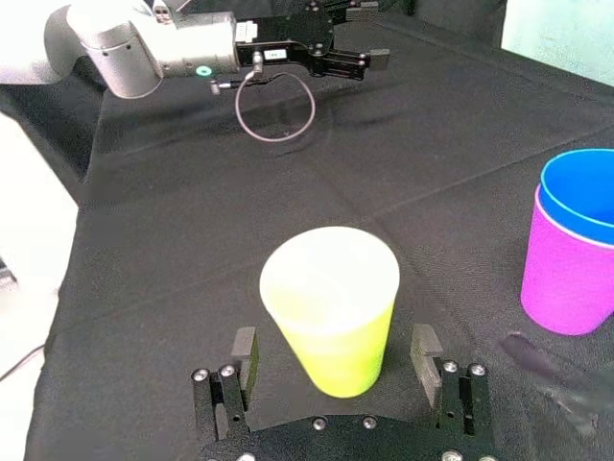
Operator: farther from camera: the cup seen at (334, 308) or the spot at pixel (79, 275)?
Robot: The spot at pixel (79, 275)
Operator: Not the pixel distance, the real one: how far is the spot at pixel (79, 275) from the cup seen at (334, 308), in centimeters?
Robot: 24.2 centimeters
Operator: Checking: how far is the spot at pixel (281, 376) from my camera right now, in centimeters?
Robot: 22.8 centimeters
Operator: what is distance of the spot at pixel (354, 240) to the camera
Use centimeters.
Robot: 18.9 centimeters
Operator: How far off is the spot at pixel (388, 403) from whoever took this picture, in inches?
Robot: 8.2 inches
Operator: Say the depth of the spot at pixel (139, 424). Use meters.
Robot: 0.219 meters
